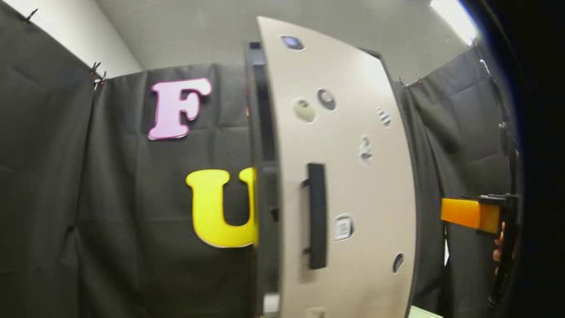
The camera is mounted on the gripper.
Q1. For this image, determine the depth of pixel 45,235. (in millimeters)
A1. The depth is 643 millimeters.

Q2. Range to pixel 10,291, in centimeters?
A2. That's 39.3 centimeters.

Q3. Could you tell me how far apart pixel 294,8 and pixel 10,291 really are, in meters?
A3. About 2.941 meters.

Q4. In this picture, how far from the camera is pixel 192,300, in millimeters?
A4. It's roughly 775 millimeters from the lens.

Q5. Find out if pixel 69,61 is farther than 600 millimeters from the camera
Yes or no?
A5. Yes

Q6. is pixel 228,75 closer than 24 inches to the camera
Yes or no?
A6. No

